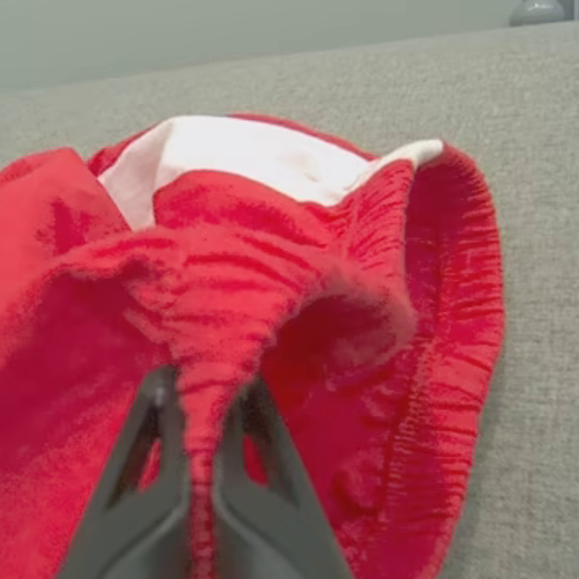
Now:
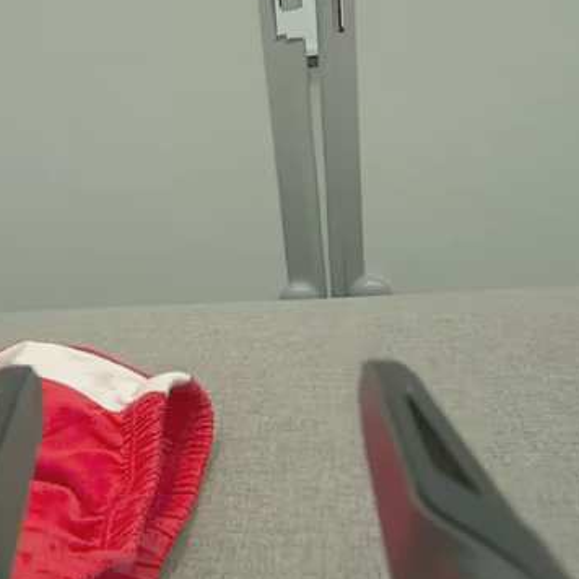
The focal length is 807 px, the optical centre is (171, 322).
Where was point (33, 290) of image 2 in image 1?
[199, 37]
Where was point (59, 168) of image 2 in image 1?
out of view
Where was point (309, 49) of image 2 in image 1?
out of view
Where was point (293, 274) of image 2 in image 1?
out of view
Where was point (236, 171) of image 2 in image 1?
out of view
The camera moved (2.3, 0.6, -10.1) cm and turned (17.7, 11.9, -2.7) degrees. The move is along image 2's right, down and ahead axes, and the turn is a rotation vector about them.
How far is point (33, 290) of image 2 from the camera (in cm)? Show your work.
In image 1: (199, 37)
Lens distortion: small
With the camera's turn undone = (199, 37) rotated by (-17.7, -11.9, 2.7) degrees = (39, 294)
Shift in x = 39 − 33 = 6 px, too small to triangulate
Depth by eye ≈ 84.3 cm
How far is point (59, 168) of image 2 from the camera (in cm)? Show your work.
In image 1: out of view, so can't triangulate
Depth by eye ≈ 77.4 cm
